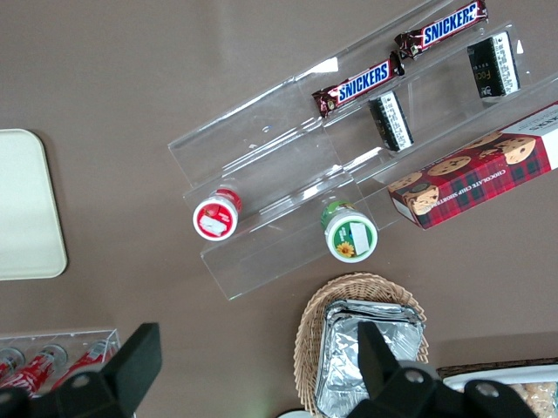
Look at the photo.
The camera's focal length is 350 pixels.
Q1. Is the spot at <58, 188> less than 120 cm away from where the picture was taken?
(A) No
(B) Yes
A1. B

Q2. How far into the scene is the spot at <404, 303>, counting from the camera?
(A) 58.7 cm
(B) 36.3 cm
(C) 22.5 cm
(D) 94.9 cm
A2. A

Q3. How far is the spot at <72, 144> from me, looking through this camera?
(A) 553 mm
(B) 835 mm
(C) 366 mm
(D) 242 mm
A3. A

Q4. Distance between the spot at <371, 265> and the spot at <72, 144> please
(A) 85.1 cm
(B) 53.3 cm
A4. B

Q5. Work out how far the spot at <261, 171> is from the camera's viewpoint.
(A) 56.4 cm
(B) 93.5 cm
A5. A

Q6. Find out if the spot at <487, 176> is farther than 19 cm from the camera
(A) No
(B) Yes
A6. B

